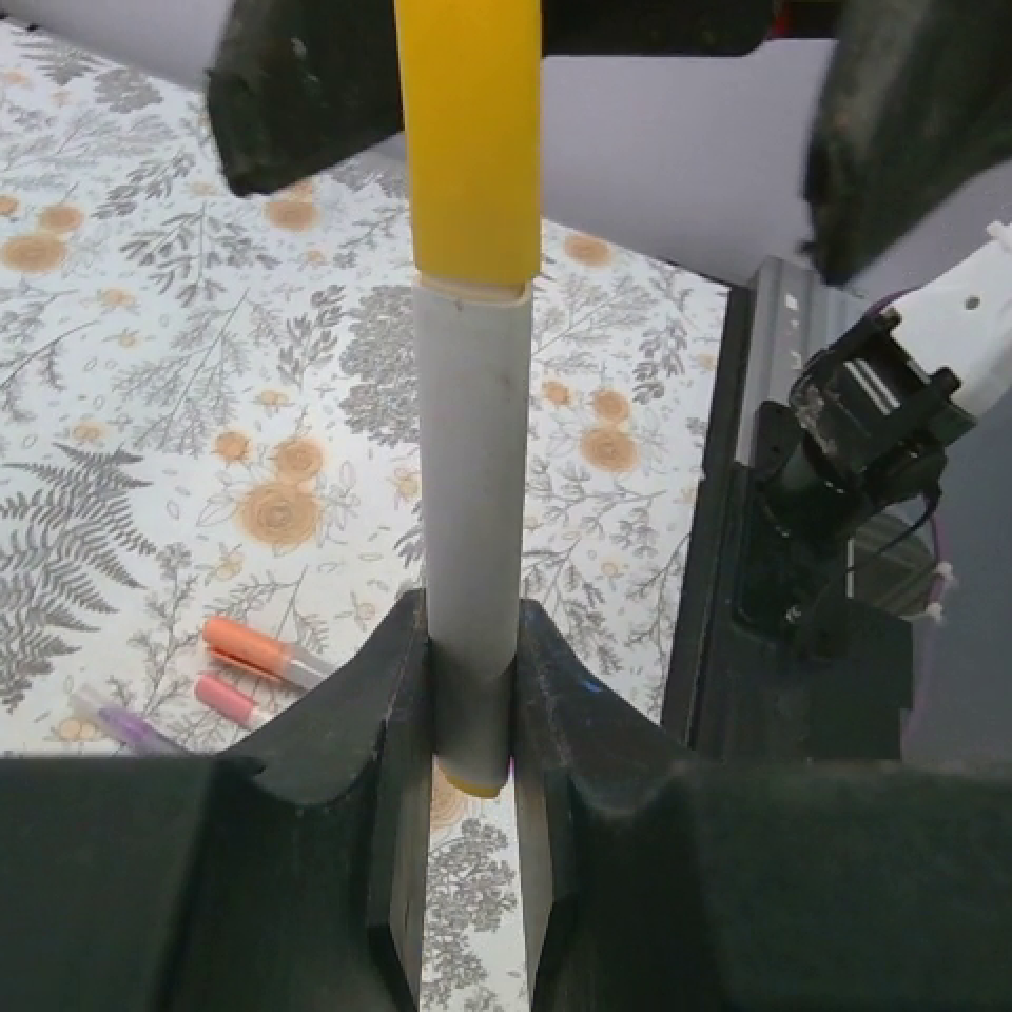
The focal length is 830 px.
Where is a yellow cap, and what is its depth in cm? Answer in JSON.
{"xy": [471, 148], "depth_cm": 7.3}
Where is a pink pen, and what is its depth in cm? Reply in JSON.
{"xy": [220, 701], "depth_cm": 38.9}
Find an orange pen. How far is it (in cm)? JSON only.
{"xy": [256, 648], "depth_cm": 39.4}
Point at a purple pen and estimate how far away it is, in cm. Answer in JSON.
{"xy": [127, 730], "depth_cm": 37.0}
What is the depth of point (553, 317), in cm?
62.0
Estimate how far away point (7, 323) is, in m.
0.50
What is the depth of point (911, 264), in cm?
69.8
